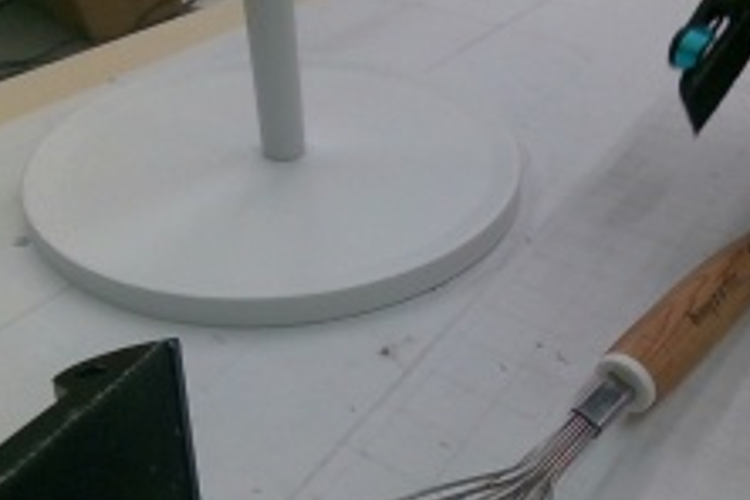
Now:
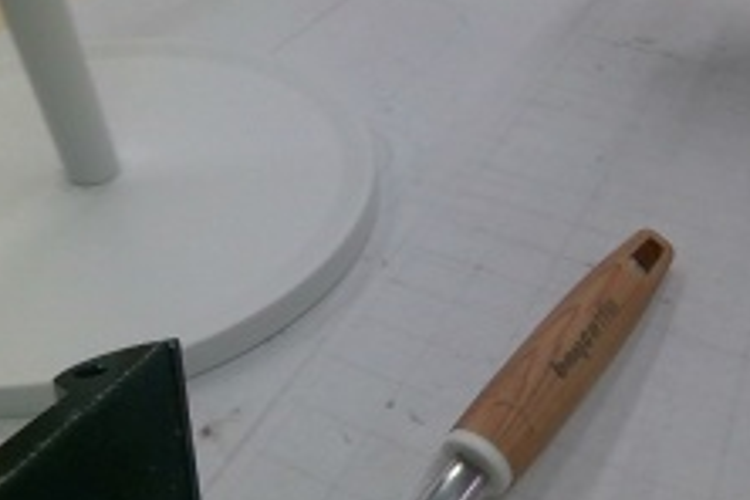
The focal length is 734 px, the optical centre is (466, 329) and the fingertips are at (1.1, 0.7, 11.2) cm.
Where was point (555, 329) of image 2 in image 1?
[689, 289]
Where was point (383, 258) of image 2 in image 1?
[527, 237]
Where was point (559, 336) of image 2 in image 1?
[693, 294]
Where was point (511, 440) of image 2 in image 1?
[656, 366]
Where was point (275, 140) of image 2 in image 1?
[433, 138]
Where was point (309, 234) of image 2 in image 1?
[466, 210]
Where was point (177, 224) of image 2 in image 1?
[354, 195]
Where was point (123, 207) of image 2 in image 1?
[310, 179]
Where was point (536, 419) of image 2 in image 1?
[675, 354]
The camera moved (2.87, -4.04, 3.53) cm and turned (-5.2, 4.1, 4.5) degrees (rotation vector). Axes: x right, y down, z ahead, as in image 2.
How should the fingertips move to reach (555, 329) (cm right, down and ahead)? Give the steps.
Same point in image 1: (689, 289)
Lens distortion: small
With the camera's turn undone = (689, 289) rotated by (5.2, -4.1, -4.5) degrees = (628, 208)
Disparity in y = 208 − 329 = -121 px
Pixels from centre = 208 − 329 = -121 px
Depth = (focal length × move down − pixels from centre × move ahead) ÷ disparity = (734 × (-4.04) − (-121) × 3.53) ÷ (-121) = (-2965.36 − (-427.13)) ÷ (-121) = -2538.23 ÷ (-121) = 21.0 cm
Right of the camera = (x − centre x) × depth ÷ focal length = (555 − 466) × 21.0 ÷ 734 = 2.5 cm
Down from the camera = (y − centre y) × depth ÷ focal length = (329 − 329) × 21.0 ÷ 734 = 0.0 cm
Offset = (right, down, depth) − fingertips = (2.5, 0.0, 21.0) − (1.1, 0.7, 11.2) = (1.4, -0.7, 9.8) cm
Is that point where the fingertips would close? no
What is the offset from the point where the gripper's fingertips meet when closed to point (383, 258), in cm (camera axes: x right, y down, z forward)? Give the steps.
Same point in image 1: (527, 237)
Lens distortion: small
With the camera's turn undone = (527, 237) rotated by (5.2, -4.1, -4.5) degrees = (465, 166)
Disparity in y = 166 − 258 = -92 px
Pixels from centre = 166 − 329 = -163 px
Depth = (focal length × move down − pixels from centre × move ahead) ÷ disparity = (734 × (-4.04) − (-163) × 3.53) ÷ (-92) = (-2965.36 − (-575.39)) ÷ (-92) = -2389.97 ÷ (-92) = 26.0 cm
Right of the camera = (x − centre x) × depth ÷ focal length = (383 − 466) × 26.0 ÷ 734 = -2.9 cm
Down from the camera = (y − centre y) × depth ÷ focal length = (258 − 329) × 26.0 ÷ 734 = -2.5 cm
Offset = (right, down, depth) − fingertips = (-2.9, -2.5, 26.0) − (1.1, 0.7, 11.2) = (-4.0, -3.2, 14.8) cm
Is that point where the fingertips would close? no
